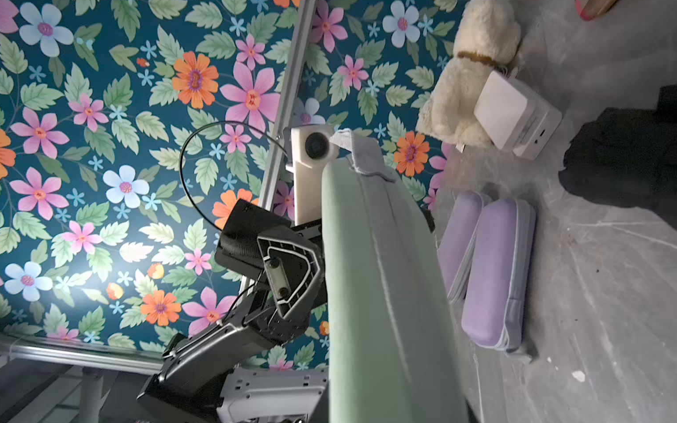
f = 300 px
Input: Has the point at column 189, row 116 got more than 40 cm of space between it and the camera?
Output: Yes
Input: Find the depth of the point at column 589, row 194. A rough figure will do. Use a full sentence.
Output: From the lens, the point at column 589, row 194 is about 23 cm away.
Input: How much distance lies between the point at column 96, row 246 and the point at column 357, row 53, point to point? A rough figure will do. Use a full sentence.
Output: The vector from the point at column 96, row 246 to the point at column 357, row 53 has a length of 73 cm.
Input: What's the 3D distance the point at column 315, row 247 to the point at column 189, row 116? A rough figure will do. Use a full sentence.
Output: The estimated distance from the point at column 189, row 116 to the point at column 315, row 247 is 60 cm.
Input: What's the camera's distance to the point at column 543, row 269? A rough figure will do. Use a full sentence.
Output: The point at column 543, row 269 is at a depth of 31 cm.
